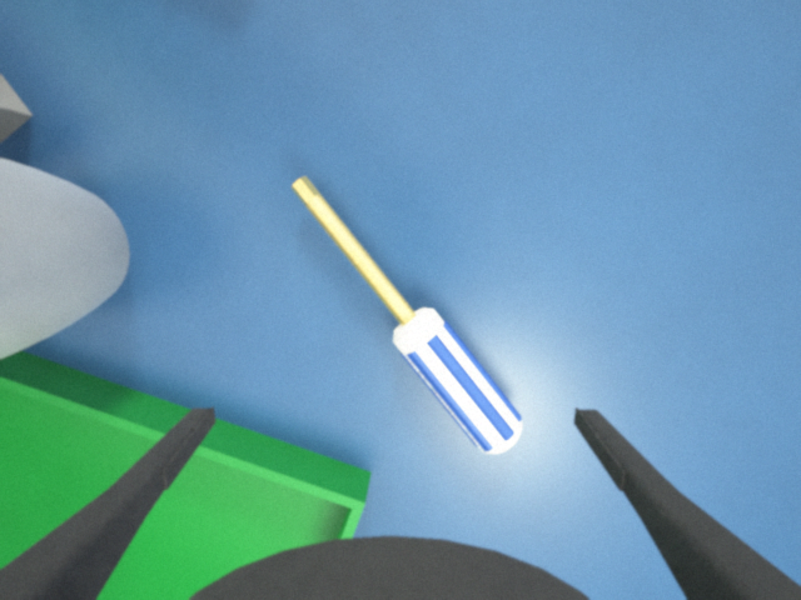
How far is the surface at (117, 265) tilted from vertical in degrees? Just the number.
14

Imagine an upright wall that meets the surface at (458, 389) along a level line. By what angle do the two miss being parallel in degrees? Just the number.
82

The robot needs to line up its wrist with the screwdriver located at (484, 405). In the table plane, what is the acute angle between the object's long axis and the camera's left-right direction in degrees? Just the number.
52

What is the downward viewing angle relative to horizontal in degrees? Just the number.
79

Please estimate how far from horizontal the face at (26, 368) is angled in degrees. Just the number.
90

